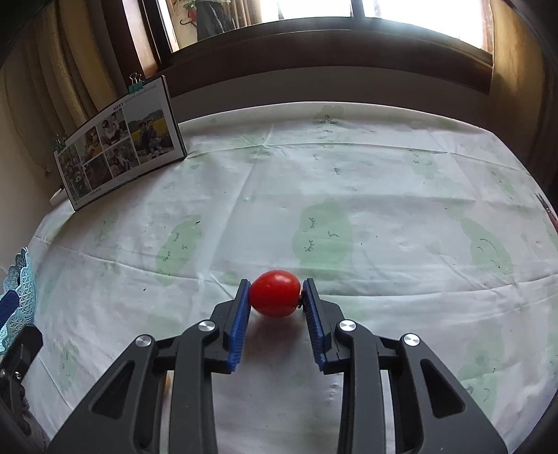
Can you tell how far the point at (447,180) is from the camera?
a. 17 centimetres
b. 25 centimetres
c. 12 centimetres
d. 8 centimetres
Answer: a. 17 centimetres
From the camera, how far is the tablecloth @ (349,175)?
a. 20 centimetres
b. 7 centimetres
c. 4 centimetres
d. 11 centimetres
Answer: a. 20 centimetres
If you measured from the camera, how much farther would the point at (284,162) be than the point at (195,294)?
a. 6 centimetres
b. 9 centimetres
Answer: b. 9 centimetres
Which of the two, the point at (296,82) or the point at (232,310), is further from the camera?
a. the point at (296,82)
b. the point at (232,310)
Answer: a. the point at (296,82)
Depth of the point at (210,184) from the viewer?
a. 23 centimetres
b. 49 centimetres
Answer: a. 23 centimetres
The point at (205,112) is how far from the camera?
a. 170 centimetres
b. 37 centimetres
c. 102 centimetres
d. 61 centimetres
Answer: d. 61 centimetres
